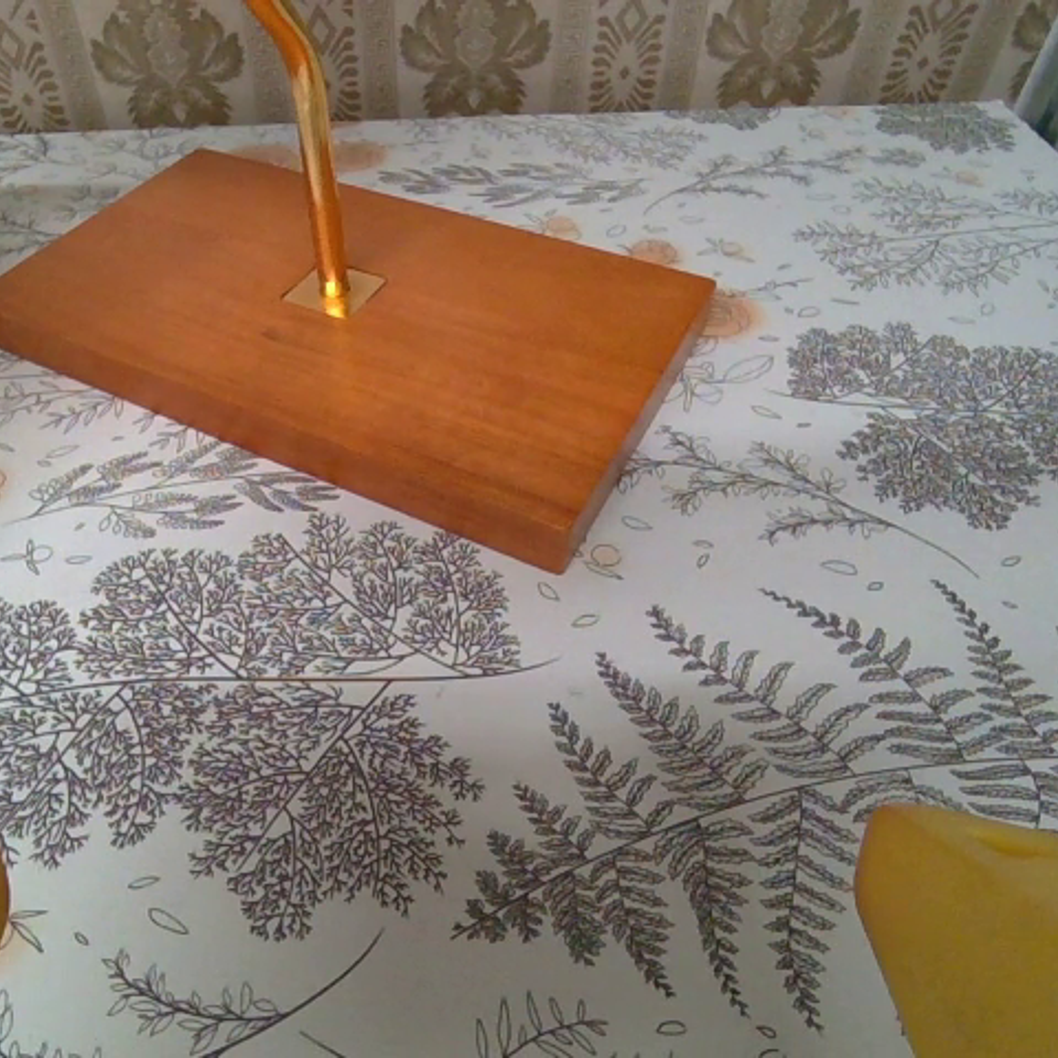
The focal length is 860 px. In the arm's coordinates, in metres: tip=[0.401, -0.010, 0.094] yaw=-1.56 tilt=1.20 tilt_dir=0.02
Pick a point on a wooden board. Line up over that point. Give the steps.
Wooden board: pixel (373, 331)
Going straight down, the gripper lands at: (443, 1040)
Gap right in the picture ≈ -0.015 m
Gap up in the picture ≈ 0.184 m
Picture right, in the arm's axes = (cos(yaw), sin(yaw)) = (cos(-1.56), sin(-1.56)) = (0.011, -1.000)
Picture up, in the arm's axes = (-sin(yaw), cos(yaw)) = (1.000, 0.011)
Move = gap right × picture right + gap up × picture up = -0.015 × (0.011, -1.000) + 0.184 × (1.000, 0.011) = (0.184, 0.017) m
Goal = tip + move = (0.401, -0.010) + (0.184, 0.017) = (0.585, 0.007) m
Length of the move = √(0.184² + 0.017²) = 0.185 m
Lined up before moving (within 0.02 m)? 0.185 ≥ 0.02, so no
